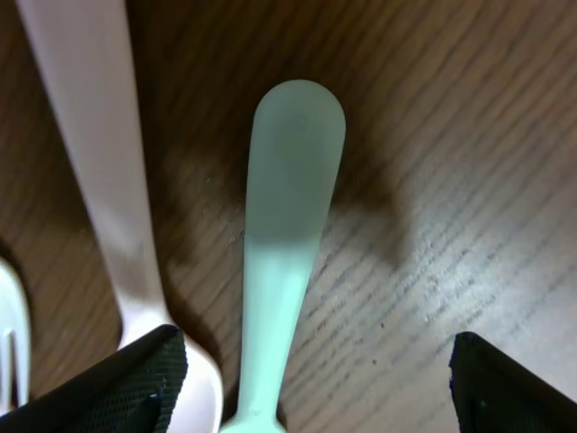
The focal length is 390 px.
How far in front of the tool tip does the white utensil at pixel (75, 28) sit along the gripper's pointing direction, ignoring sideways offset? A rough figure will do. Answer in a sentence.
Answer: The along-axis distance from the fingertips to the white utensil at pixel (75, 28) works out to 3 cm.
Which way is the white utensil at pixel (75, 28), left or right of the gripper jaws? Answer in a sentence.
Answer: From the hand's current position, the white utensil at pixel (75, 28) is to the left.
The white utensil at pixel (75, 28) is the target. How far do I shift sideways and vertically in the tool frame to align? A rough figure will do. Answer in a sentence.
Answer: Move the gripper 5 cm to the left and 7 cm up.
